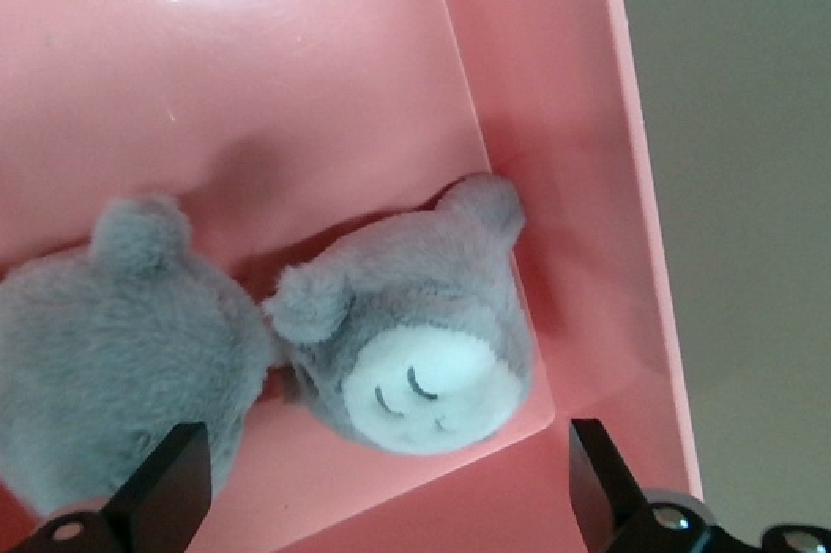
Q: Would you say the pink bin near (284, 29) or the pale grey plush toy near (104, 344) is farther from the gripper's fingertips? Return JSON.
A: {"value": "pink bin"}
Q: Would a person carrying the small grey plush toy near (402, 325) over to the pale grey plush toy near (104, 344) have to move it toward the right or the left side of the photo? Return JSON.
A: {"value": "left"}
Q: Compared to the pink bin near (284, 29), which way vertically is the small grey plush toy near (402, 325) in the image, down or up? Return JSON.
A: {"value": "down"}
